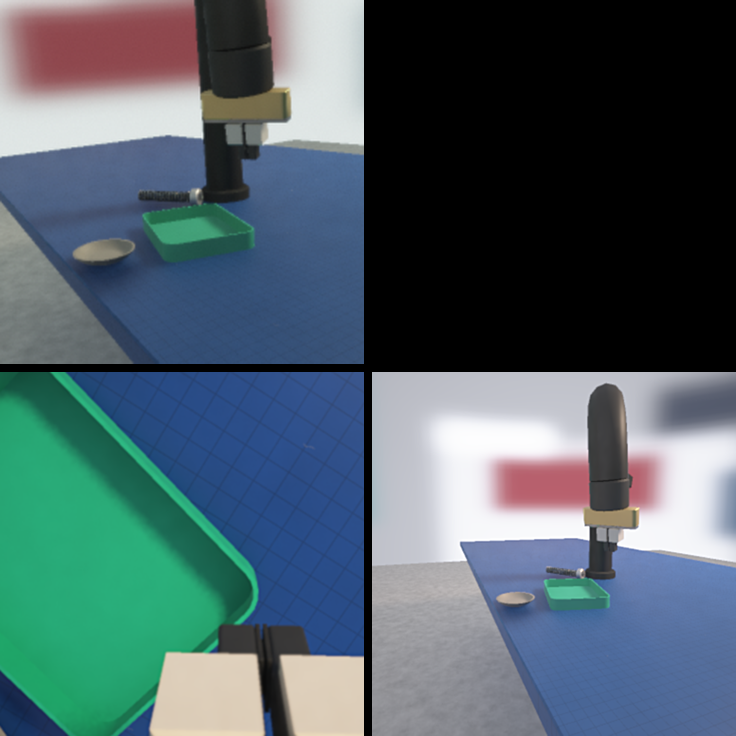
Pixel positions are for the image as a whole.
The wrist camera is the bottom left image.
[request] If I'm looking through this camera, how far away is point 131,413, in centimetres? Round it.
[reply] Estimated at 23 centimetres.
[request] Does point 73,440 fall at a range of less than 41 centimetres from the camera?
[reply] Yep.
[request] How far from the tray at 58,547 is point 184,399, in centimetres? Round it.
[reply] Roughly 10 centimetres in a straight line.
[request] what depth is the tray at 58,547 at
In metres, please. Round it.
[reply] 0.25 metres, roughly.
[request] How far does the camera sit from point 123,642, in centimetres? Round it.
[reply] It's roughly 25 centimetres from the lens.
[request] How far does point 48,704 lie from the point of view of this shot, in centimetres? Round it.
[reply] The depth is 24 centimetres.
